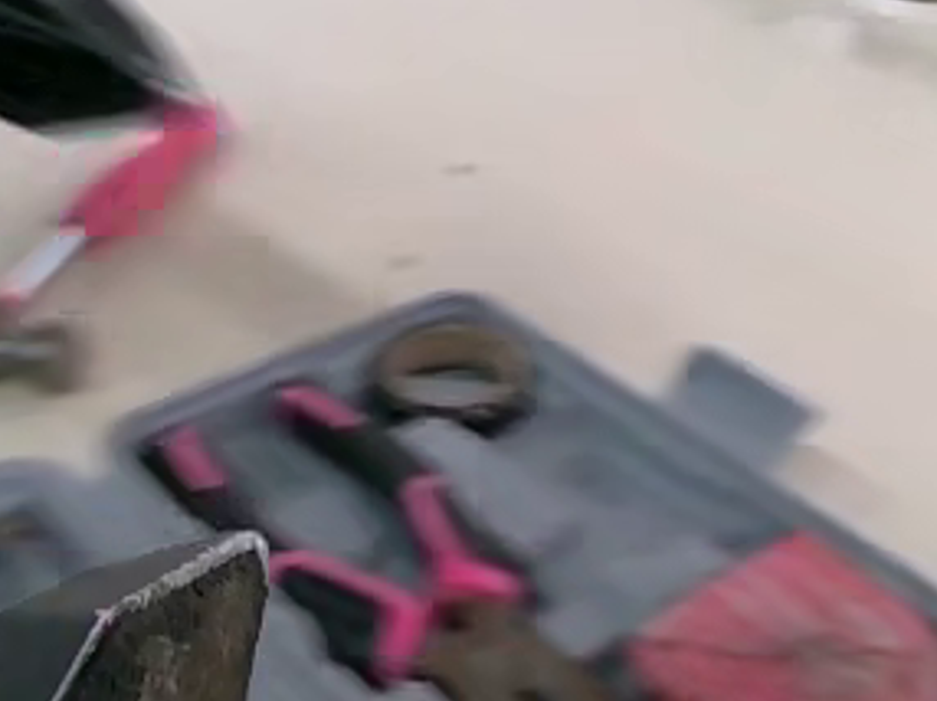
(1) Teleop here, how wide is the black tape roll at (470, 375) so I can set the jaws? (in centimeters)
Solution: 4.5 centimeters.
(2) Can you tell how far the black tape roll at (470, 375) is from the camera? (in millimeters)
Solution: 349 millimeters.
